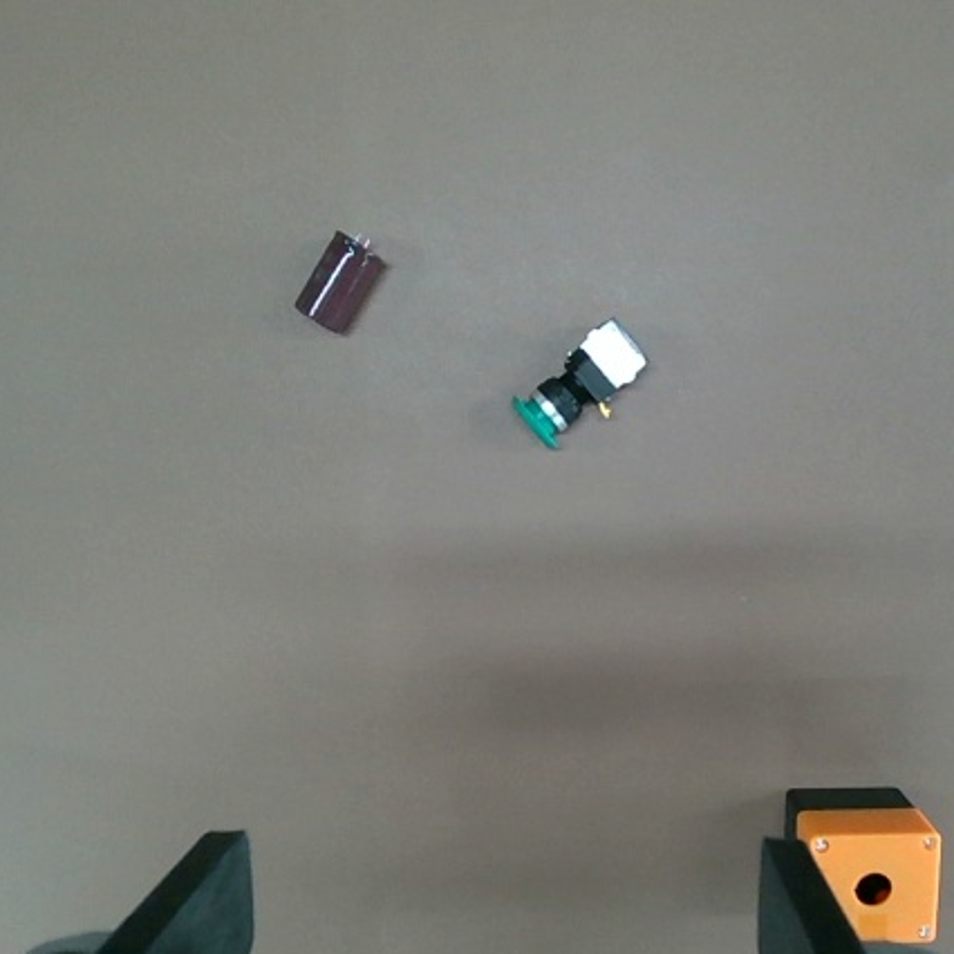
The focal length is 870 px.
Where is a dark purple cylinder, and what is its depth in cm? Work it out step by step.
Position in the image: (343, 281)
Opposite edges: (316, 324), (365, 243)
Size in the image = √((365 − 316)² + (324 − 243)²) = 95 px
Actual size ≈ 5.4 cm
Distance = focal length × actual size ÷ size in the image = 870 × 5.4 ÷ 95 = 49.5 cm
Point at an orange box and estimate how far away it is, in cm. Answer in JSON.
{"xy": [872, 865], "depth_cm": 50.7}
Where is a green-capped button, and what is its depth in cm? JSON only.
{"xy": [576, 395], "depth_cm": 50.6}
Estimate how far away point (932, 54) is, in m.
0.492
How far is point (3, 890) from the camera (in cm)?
58.1
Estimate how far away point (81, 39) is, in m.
0.495
